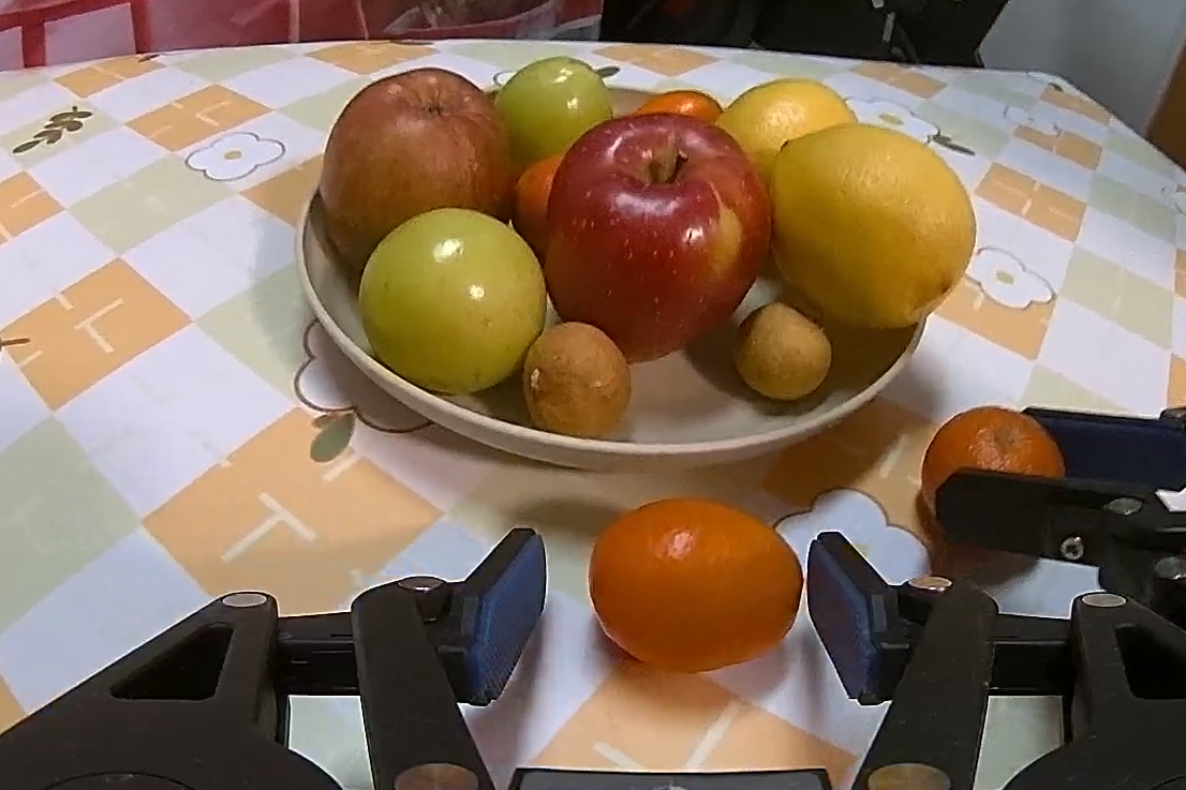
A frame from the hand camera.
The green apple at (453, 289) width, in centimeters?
Approximately 4.5 cm.

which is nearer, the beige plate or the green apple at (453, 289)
The green apple is nearer.

